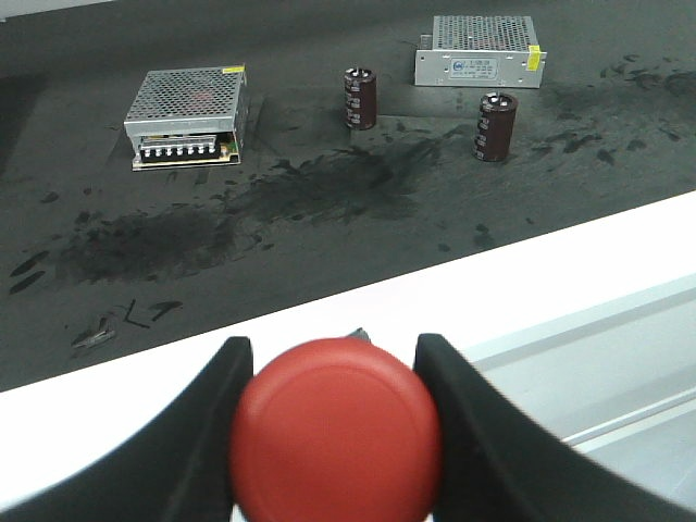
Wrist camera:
Taking pixel (202, 112) as the reference, pixel (50, 74) is farther away by 18 centimeters.
Pixel (59, 420) has a depth from the camera of 29 centimeters.
The photo places pixel (21, 385) at a depth of 32 centimeters.
Looking through the camera, pixel (486, 199) is about 43 centimeters away.
From the lens, pixel (572, 96) is about 54 centimeters away.
